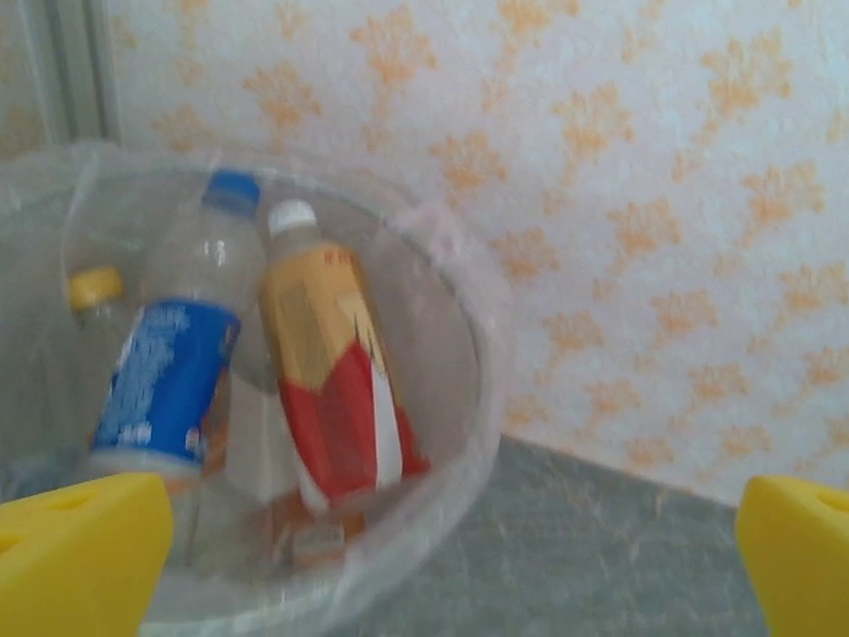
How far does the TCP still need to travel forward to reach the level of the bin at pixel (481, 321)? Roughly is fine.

8 inches.

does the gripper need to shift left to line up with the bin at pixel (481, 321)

No.

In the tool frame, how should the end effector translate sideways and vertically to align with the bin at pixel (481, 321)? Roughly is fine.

1 inch right, then 3 inches down.

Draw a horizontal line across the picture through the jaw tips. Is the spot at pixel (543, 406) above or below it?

In the picture, the spot at pixel (543, 406) is above the jaw tips.

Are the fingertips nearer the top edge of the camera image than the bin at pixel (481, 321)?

No.

